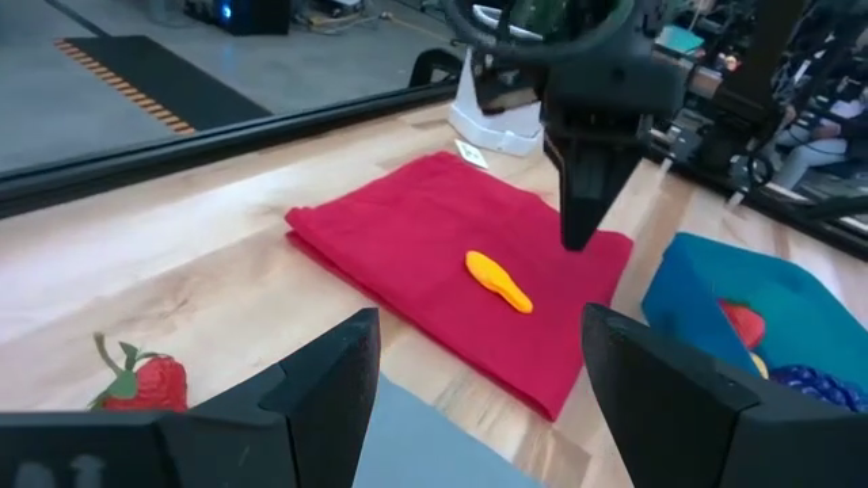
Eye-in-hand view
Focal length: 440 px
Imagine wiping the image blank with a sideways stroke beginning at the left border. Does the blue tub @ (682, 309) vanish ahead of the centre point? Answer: no
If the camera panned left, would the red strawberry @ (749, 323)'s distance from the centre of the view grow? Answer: yes
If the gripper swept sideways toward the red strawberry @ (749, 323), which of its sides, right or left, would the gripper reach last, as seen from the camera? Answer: right
